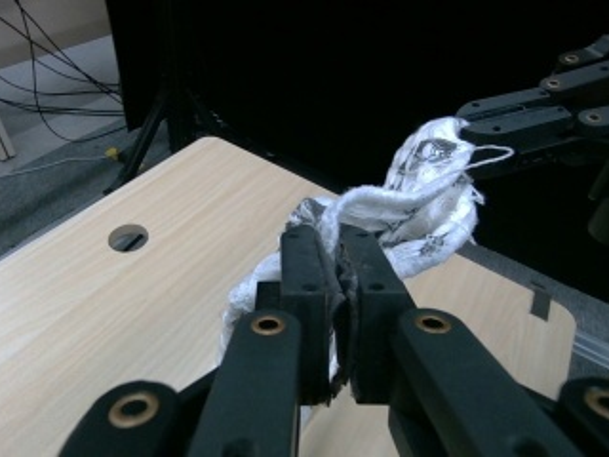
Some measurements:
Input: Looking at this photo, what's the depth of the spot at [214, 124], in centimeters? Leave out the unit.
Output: 154.2
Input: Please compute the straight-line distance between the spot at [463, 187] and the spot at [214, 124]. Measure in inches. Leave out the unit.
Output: 59.3
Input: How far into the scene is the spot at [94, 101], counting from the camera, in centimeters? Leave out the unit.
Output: 189.0
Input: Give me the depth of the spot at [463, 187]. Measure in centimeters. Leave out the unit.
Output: 13.7
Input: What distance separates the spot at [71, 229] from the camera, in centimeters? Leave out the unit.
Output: 51.8
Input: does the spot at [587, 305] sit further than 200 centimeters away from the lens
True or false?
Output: false
